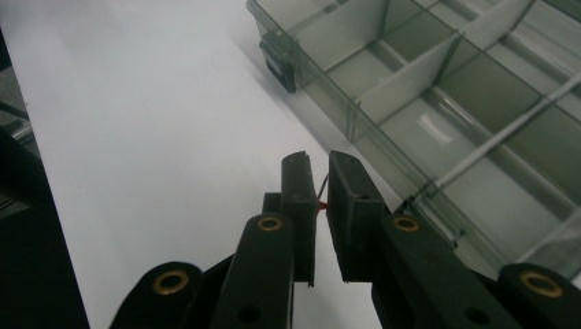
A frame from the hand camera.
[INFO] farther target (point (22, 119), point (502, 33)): point (22, 119)
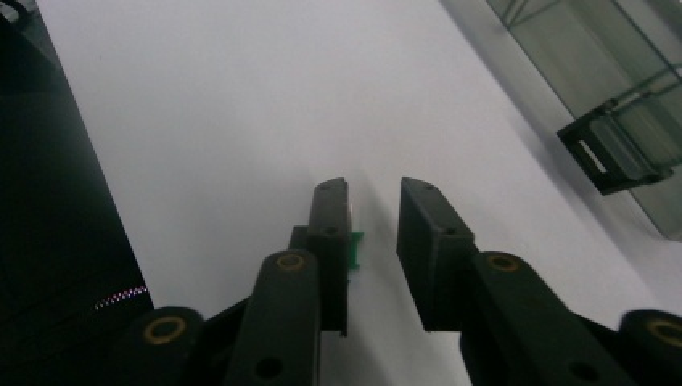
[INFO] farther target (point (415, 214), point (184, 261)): point (184, 261)
